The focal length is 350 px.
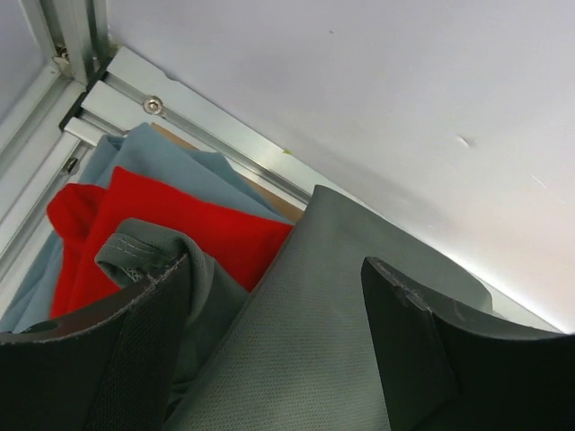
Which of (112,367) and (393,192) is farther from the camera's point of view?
(393,192)

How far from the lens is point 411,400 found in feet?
0.311

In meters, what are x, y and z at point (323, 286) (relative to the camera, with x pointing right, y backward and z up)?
(0.017, -0.174, -0.034)

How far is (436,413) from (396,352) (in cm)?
2.6

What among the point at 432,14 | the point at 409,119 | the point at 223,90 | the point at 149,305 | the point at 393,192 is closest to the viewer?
the point at 149,305

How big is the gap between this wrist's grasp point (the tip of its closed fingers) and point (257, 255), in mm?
33

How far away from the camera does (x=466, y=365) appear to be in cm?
6.6

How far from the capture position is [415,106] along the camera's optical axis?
0.174 m

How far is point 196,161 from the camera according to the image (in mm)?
217

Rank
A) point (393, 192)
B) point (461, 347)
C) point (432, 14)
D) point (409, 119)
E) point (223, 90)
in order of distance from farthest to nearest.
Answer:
1. point (393, 192)
2. point (223, 90)
3. point (409, 119)
4. point (432, 14)
5. point (461, 347)

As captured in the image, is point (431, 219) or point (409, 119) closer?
point (409, 119)

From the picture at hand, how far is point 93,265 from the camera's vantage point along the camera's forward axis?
0.504 feet

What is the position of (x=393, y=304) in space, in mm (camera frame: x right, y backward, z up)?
(32, -108, -27)

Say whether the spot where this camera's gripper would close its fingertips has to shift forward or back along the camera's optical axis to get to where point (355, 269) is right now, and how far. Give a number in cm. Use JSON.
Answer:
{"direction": "forward", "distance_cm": 4.0}

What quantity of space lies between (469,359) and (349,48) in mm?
138

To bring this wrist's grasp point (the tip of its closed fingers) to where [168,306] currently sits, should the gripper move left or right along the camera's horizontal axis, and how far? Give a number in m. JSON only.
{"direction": "left", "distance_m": 0.036}

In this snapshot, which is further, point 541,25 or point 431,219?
point 431,219

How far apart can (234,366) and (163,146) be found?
124mm

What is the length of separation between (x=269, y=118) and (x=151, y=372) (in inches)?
7.35

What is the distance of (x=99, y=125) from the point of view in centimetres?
22.5

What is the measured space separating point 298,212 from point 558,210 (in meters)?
0.161

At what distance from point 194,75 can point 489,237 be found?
24.6 cm

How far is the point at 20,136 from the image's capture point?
0.723ft

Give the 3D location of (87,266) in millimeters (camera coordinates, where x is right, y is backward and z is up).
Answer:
(-88, -153, -21)

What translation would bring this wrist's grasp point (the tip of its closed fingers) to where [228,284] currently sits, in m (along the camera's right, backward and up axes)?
(-0.023, -0.009, -0.012)

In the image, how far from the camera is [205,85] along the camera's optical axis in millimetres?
241

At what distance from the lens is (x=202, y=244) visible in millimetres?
169
